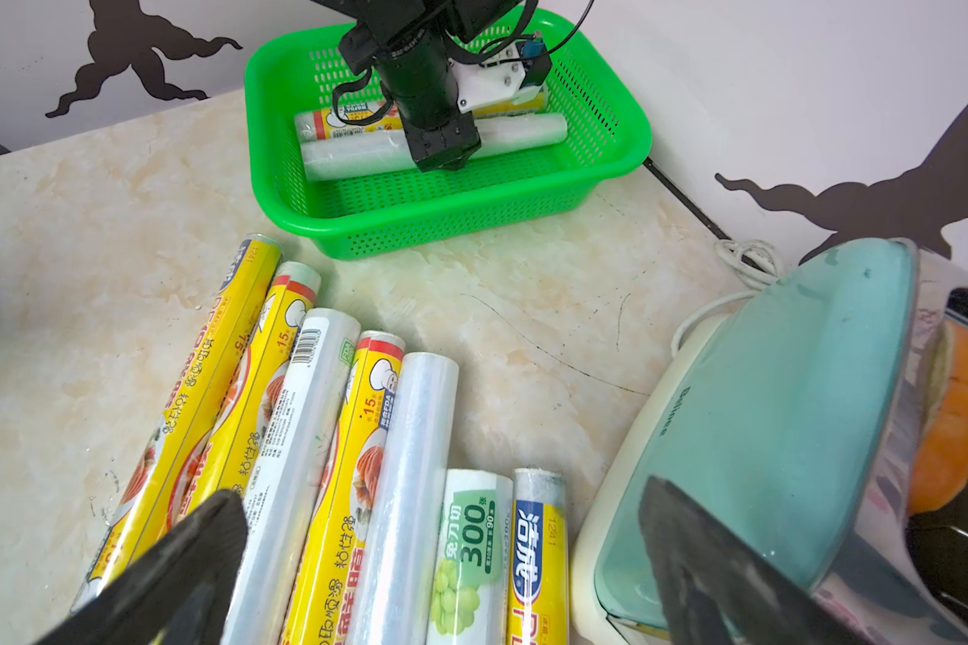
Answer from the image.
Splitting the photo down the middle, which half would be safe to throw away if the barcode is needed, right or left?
right

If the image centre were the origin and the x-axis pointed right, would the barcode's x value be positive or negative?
negative

